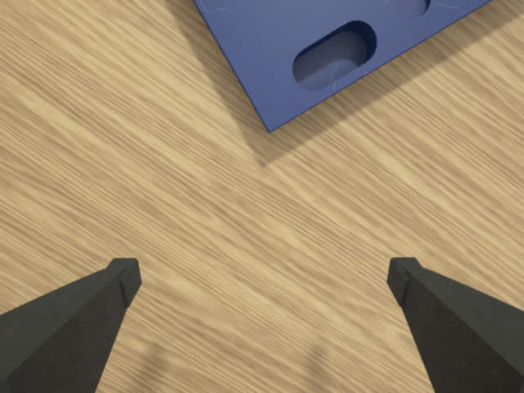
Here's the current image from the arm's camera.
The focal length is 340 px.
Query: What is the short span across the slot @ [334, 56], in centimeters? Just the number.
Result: 2.4
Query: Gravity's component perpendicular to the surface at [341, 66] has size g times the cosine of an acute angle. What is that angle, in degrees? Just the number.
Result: 0
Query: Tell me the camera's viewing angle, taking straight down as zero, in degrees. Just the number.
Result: 9
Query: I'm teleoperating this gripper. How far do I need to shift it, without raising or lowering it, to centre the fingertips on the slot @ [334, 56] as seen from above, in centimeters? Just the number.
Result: 10.7
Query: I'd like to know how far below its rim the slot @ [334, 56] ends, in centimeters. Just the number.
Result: 1.8
